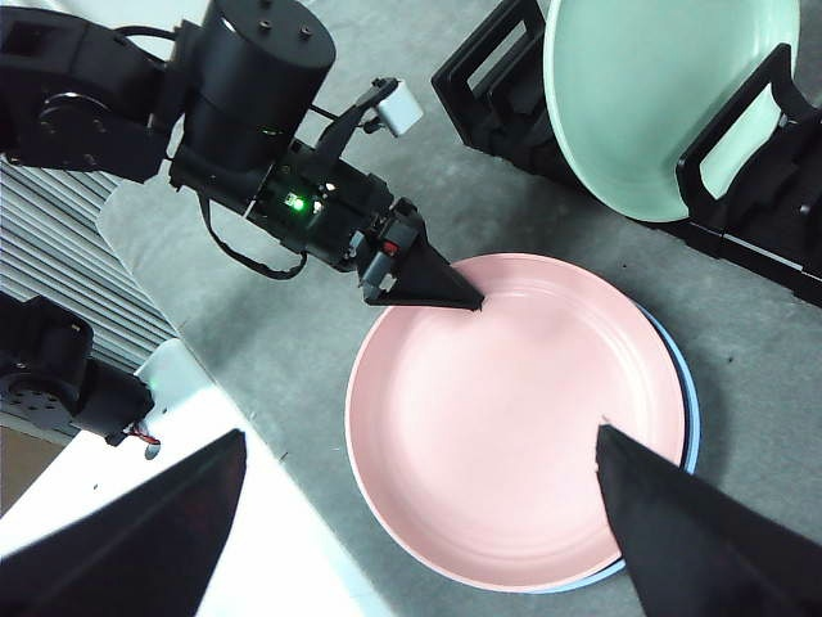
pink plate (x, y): column 514, row 411
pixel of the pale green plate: column 655, row 90
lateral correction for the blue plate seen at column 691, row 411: Right
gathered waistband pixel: Gathered waistband not visible
